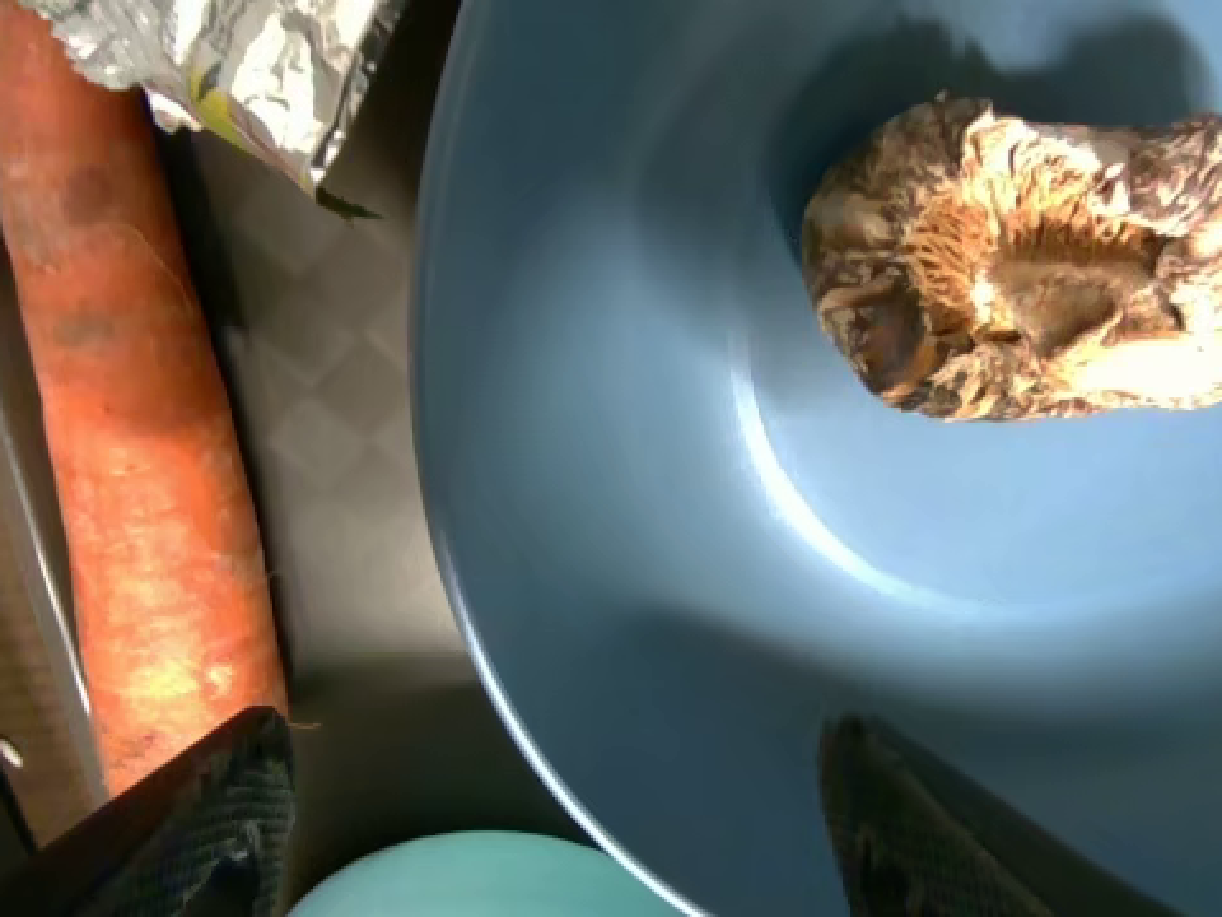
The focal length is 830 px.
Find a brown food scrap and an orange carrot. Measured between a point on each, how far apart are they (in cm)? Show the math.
Brown food scrap: pixel (1052, 266), depth ≈ 10.4 cm
Orange carrot: pixel (169, 587), depth ≈ 12.0 cm
Difference in the image plane ≈ 12.7 cm
Depth difference = 12.0 - 10.4 = 1.6 cm
Total distance = √(difference in the image plane² + depth difference²) = √(12.7² + 1.6²) = 12.8 cm
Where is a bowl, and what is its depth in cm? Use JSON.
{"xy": [752, 556], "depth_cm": 14.8}
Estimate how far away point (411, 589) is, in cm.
14.8
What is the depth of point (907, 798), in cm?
7.5
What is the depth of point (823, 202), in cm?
11.2
